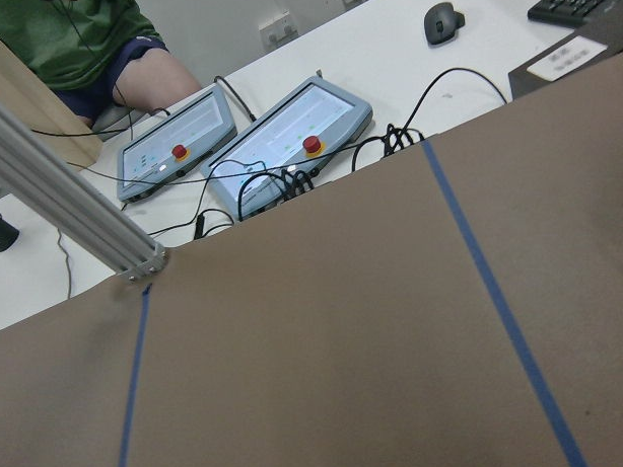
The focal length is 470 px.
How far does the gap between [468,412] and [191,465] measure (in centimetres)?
25.5

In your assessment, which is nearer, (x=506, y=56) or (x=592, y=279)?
(x=592, y=279)

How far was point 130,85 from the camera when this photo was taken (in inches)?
53.96

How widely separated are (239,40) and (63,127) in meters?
1.38

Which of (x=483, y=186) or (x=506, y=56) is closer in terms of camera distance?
(x=483, y=186)

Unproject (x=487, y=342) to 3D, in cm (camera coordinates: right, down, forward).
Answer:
(14.2, 8.9, 37.8)

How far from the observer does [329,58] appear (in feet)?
3.32

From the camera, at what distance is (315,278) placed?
50.4 centimetres

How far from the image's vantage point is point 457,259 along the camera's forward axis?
43.9cm

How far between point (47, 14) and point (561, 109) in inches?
56.19

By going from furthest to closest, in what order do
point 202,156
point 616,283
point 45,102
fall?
point 45,102 → point 202,156 → point 616,283

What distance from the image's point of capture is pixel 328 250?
20.51 inches

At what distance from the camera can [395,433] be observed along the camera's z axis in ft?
1.21

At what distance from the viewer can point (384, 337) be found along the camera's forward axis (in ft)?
1.39

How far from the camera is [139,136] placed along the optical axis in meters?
1.13

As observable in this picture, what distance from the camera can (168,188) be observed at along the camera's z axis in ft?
3.19

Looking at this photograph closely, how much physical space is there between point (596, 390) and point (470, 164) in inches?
10.22

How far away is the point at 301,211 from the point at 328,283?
0.401ft

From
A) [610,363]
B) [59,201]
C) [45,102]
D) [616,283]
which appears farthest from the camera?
[45,102]

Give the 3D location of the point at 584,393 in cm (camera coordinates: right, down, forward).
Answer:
(19.1, 11.2, 32.5)

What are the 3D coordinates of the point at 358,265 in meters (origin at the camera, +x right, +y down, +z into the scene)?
(0.049, 0.034, 0.487)

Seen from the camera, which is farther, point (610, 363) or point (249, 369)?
point (249, 369)

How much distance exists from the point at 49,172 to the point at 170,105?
86.0 centimetres
